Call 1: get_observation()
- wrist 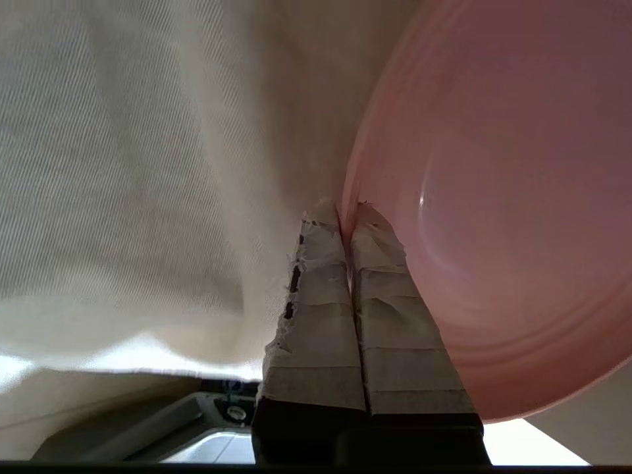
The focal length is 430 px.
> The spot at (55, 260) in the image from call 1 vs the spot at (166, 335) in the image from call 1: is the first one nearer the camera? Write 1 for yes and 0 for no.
1
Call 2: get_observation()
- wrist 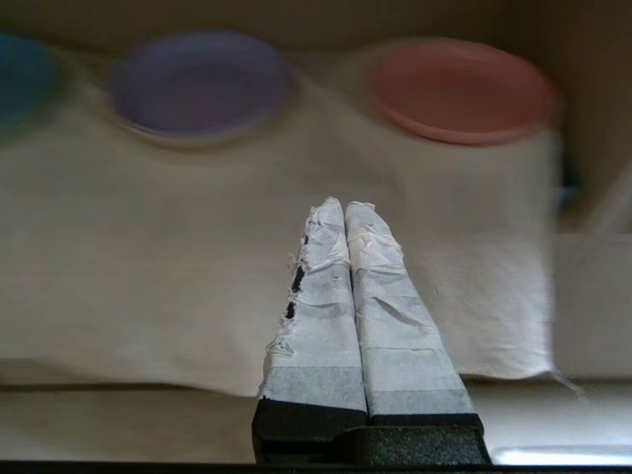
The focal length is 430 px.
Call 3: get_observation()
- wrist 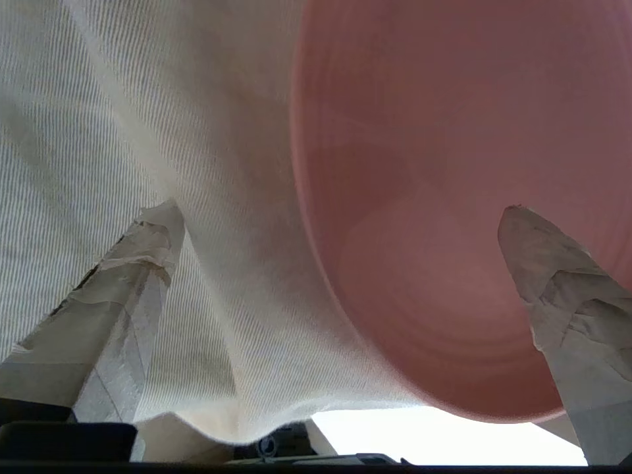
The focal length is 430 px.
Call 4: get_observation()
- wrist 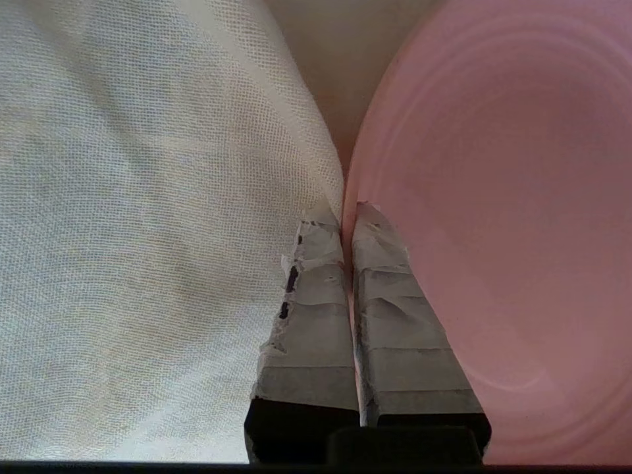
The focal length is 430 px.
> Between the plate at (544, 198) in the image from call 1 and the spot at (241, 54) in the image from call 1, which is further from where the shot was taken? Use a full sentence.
Between the spot at (241, 54) in the image from call 1 and the plate at (544, 198) in the image from call 1, the greater distance from the camera belongs to the plate at (544, 198) in the image from call 1.
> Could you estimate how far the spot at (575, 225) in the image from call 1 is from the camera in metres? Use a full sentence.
Looking through the camera, the spot at (575, 225) in the image from call 1 is about 0.198 m away.
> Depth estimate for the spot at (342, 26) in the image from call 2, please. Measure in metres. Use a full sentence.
Measured from the camera, the spot at (342, 26) in the image from call 2 is 0.625 m away.
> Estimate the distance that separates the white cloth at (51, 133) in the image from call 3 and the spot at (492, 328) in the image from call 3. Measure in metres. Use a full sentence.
The actual distance between the white cloth at (51, 133) in the image from call 3 and the spot at (492, 328) in the image from call 3 is close to 0.161 m.
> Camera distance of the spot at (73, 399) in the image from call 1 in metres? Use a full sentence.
The distance between the camera and the spot at (73, 399) in the image from call 1 comes out to 0.612 m.
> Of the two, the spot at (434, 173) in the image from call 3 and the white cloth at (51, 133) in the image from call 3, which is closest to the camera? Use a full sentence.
Of the two, the spot at (434, 173) in the image from call 3 and the white cloth at (51, 133) in the image from call 3, the one nearest the camera is the white cloth at (51, 133) in the image from call 3.
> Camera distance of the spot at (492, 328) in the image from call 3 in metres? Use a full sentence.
Measured from the camera, the spot at (492, 328) in the image from call 3 is 0.168 m away.
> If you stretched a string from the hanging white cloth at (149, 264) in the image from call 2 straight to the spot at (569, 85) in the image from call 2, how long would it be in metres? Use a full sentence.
The distance separating the hanging white cloth at (149, 264) in the image from call 2 and the spot at (569, 85) in the image from call 2 is roughly 0.495 m.
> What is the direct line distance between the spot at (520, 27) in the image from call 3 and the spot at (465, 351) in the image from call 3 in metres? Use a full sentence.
The segment joining the spot at (520, 27) in the image from call 3 and the spot at (465, 351) in the image from call 3 has a length of 0.127 m.
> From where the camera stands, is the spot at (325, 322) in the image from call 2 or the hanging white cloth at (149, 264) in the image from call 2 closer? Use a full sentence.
When the spot at (325, 322) in the image from call 2 and the hanging white cloth at (149, 264) in the image from call 2 are compared by distance to the camera, the closer is the spot at (325, 322) in the image from call 2.
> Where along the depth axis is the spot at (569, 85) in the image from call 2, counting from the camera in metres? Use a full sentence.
The camera is separated from the spot at (569, 85) in the image from call 2 by 0.489 m.
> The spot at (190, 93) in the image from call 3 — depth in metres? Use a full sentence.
Along the camera's viewing axis, the spot at (190, 93) in the image from call 3 is 0.106 m out.
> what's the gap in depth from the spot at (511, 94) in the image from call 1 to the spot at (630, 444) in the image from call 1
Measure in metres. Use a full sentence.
The spot at (630, 444) in the image from call 1 is farther from the camera than the spot at (511, 94) in the image from call 1 by 0.069 m.
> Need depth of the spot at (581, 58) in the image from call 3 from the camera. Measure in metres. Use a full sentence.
The camera depth at the spot at (581, 58) in the image from call 3 is 0.185 m.
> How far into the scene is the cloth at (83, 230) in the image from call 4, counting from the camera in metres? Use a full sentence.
Along the camera's viewing axis, the cloth at (83, 230) in the image from call 4 is 0.112 m out.
